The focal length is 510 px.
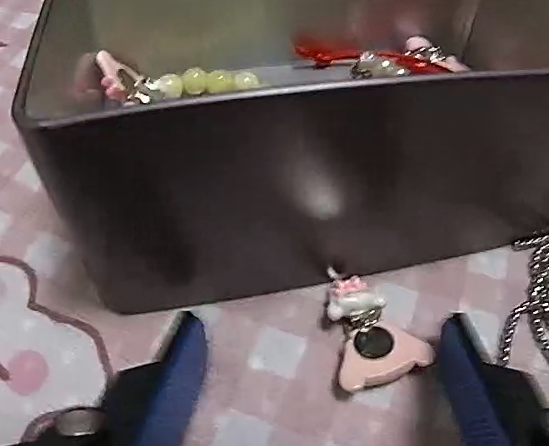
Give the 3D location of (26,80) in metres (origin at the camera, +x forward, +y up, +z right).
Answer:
(0.084, 0.025, -0.046)

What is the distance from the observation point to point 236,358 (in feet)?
0.408

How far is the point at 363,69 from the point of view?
0.183 m

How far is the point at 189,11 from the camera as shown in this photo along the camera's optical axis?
6.33 inches

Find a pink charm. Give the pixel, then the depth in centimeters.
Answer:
[370, 358], 11.8 centimeters

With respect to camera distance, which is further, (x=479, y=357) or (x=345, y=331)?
(x=345, y=331)

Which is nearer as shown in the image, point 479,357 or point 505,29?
point 479,357

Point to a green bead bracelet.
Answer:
(207, 83)

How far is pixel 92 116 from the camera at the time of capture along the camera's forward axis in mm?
77

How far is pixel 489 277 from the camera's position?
0.139 metres

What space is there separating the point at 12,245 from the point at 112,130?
0.277 ft

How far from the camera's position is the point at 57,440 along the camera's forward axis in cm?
7.4

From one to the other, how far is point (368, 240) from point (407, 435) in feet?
0.160

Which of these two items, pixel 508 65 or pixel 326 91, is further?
pixel 508 65

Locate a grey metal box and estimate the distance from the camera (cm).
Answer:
(320,183), 10.1 cm

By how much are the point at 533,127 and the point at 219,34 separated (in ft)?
0.371

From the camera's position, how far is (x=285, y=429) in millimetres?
114

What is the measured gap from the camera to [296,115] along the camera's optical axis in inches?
3.37

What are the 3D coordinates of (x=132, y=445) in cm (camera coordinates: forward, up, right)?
(7.6, -3.6, -2.3)

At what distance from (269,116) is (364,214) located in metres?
0.039
